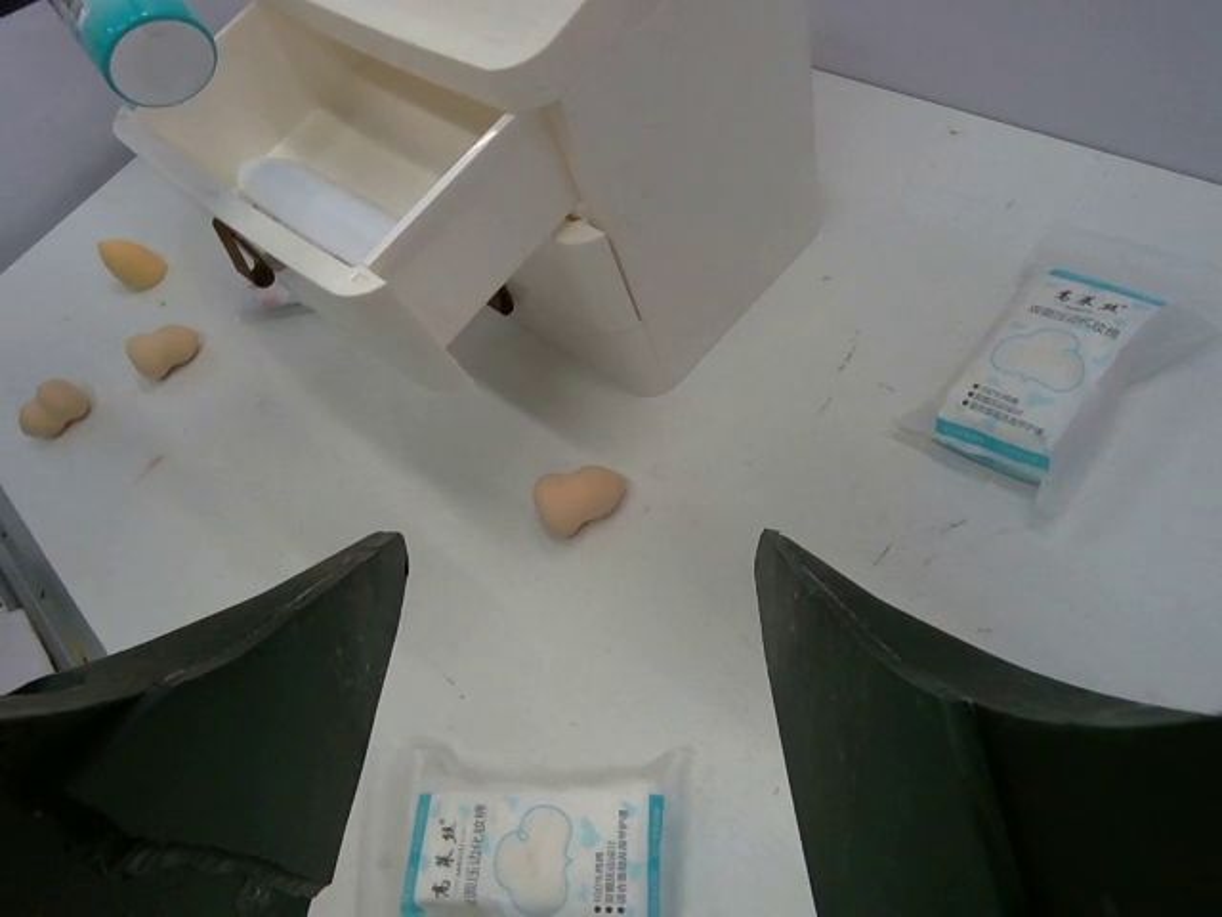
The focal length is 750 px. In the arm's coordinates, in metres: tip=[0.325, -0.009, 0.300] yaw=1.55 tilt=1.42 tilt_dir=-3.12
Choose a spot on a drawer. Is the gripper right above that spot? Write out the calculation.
Drawer: at (455, 186)
Spot straight below the gripper: (729, 768)
Offset right in the picture ≈ -0.077 m
Offset up in the picture ≈ 0.198 m
Picture right, in the arm's axes = (cos(yaw), sin(yaw)) = (cos(1.55), sin(1.55)) = (0.021, 1.000)
Picture up, in the arm's axes = (-sin(yaw), cos(yaw)) = (-1.000, 0.021)
Move = offset right × picture right + offset up × picture up = -0.077 × (0.021, 1.000) + 0.198 × (-1.000, 0.021) = (-0.200, -0.073) m
Target = tip + move = (0.325, -0.009) + (-0.200, -0.073) = (0.125, -0.082) m
Length of the move = √((-0.200)² + (-0.073)²) = 0.213 m
Lined up (within 0.02 m)? 0.213 ≥ 0.02, so no
